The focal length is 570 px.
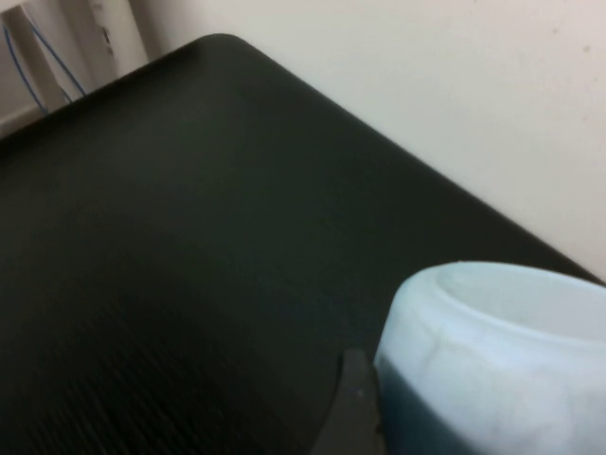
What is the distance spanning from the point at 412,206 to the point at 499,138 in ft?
0.254

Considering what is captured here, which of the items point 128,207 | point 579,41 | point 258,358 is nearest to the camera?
point 579,41

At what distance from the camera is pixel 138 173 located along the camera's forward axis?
0.444 metres

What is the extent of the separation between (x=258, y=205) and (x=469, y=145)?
0.151 m

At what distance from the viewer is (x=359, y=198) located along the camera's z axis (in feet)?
1.357

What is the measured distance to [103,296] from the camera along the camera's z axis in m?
0.378

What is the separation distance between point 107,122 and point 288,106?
0.152 m

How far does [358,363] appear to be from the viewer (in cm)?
10.8

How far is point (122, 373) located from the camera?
34.4 cm

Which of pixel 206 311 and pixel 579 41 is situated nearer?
pixel 579 41

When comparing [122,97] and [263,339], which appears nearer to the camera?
[263,339]

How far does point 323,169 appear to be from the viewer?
43.4cm

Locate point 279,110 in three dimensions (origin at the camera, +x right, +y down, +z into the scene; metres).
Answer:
(-0.013, -0.103, 0.477)

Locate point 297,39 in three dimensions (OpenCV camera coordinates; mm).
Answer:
(2, -158, 465)

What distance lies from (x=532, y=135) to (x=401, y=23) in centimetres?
10.8

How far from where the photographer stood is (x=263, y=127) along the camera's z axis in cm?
46.7

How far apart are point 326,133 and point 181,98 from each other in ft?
0.441

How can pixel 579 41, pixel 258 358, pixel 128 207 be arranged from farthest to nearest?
pixel 128 207
pixel 258 358
pixel 579 41

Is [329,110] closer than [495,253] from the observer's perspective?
No

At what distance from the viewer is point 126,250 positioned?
399 mm

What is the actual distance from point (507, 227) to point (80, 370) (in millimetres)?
290

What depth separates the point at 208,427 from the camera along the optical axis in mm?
321

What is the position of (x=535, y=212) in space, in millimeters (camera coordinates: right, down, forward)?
(154, -14, 370)
